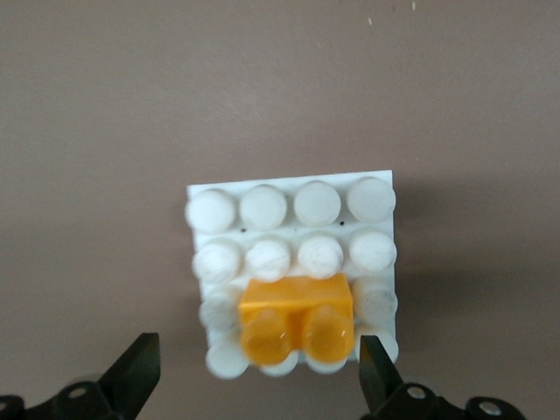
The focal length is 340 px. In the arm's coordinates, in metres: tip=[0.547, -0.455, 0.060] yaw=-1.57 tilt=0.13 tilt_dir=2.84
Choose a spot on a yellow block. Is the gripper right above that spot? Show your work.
Yellow block: pixel (297, 319)
Going straight down, the gripper lands at: (262, 333)
Gap right in the picture ~ 0.018 m
Gap up in the picture ~ -0.001 m
Picture right, in the arm's axes = (cos(yaw), sin(yaw)) = (cos(-1.57), sin(-1.57)) = (0.001, -1.000)
Picture up, in the arm's axes = (-sin(yaw), cos(yaw)) = (1.000, 0.001)
Move = gap right * picture right + gap up * picture up = 0.018 * (0.001, -1.000) + (-0.001) * (1.000, 0.001) = (-0.001, -0.018) m
Target = tip + move = (0.547, -0.455) + (-0.001, -0.018) = (0.546, -0.473) m
Length of the move = sqrt((-0.001)**2 + (-0.018)**2) = 0.018 m
Lined up (within 0.02 m)? 0.018 < 0.02, so yes
